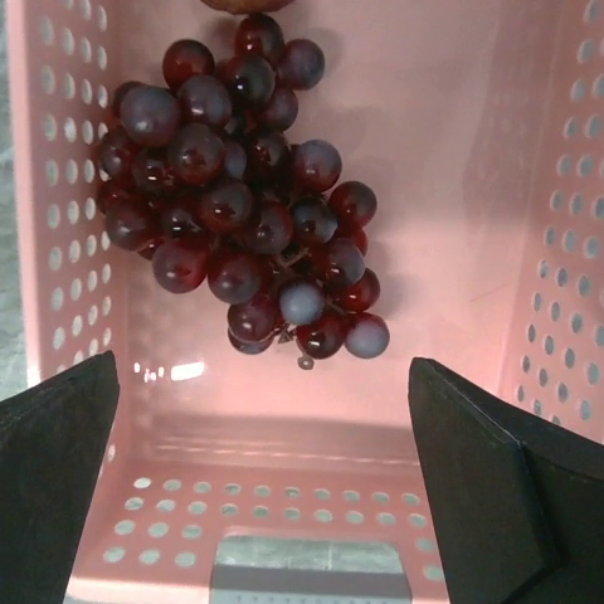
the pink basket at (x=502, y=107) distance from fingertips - 17 centimetres.
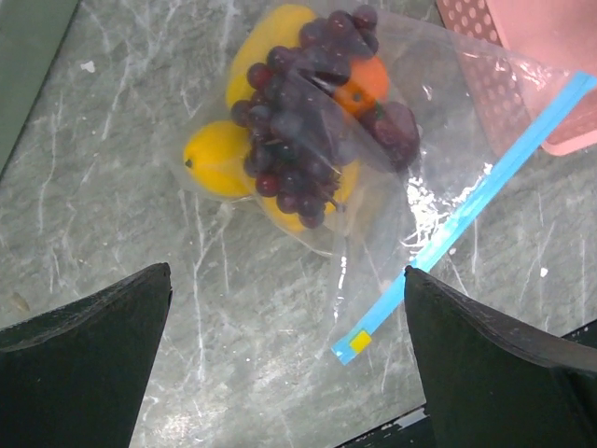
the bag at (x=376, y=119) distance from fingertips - 20 centimetres.
